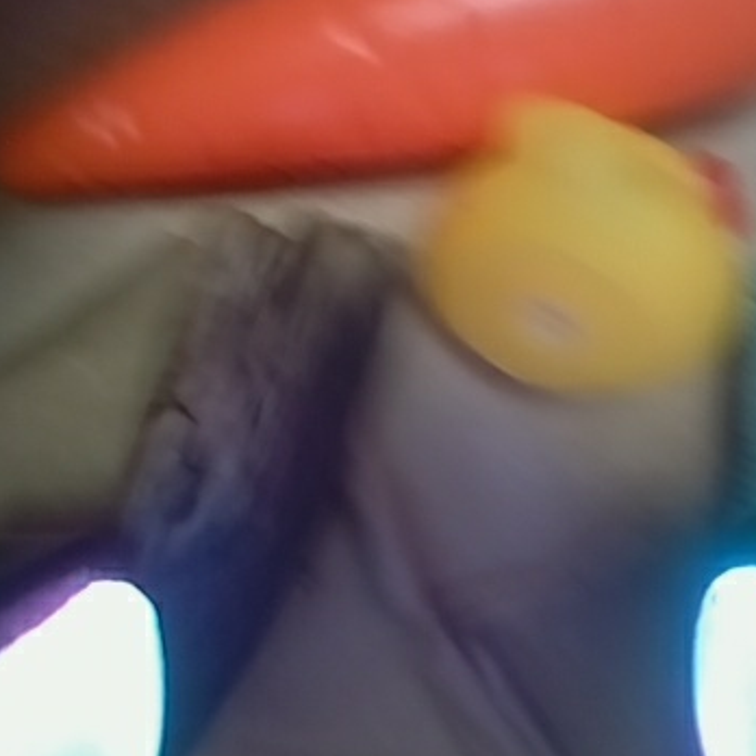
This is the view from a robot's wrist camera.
(1) Scanning sideways across the image, starting from which edge, left or right, would the yellow toy turn up later?
Solution: Left
(2) If a pointer landed on the orange carrot when it was meant for the yellow toy, which direction would correct it, left or right?
Solution: Right
(3) If you extend the line from the orange carrot through the wood chip at pixel <235, 433> beyond the wood chip at pixel <235, 433>, does it keep heading left or right horizontally?
Solution: Left
